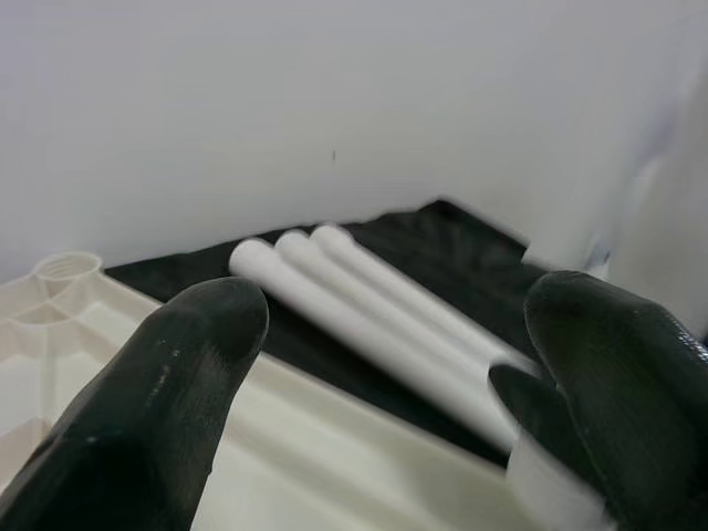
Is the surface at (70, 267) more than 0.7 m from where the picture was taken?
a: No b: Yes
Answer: a: No
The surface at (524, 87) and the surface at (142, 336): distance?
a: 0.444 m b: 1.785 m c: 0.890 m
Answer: c: 0.890 m
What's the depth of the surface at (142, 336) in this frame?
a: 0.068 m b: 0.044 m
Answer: a: 0.068 m
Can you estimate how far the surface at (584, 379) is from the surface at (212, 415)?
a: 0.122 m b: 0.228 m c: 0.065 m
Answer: c: 0.065 m
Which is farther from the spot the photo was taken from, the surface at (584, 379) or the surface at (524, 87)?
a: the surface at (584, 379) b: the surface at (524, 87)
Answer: b: the surface at (524, 87)
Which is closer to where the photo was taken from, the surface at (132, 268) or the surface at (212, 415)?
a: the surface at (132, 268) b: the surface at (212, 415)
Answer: b: the surface at (212, 415)
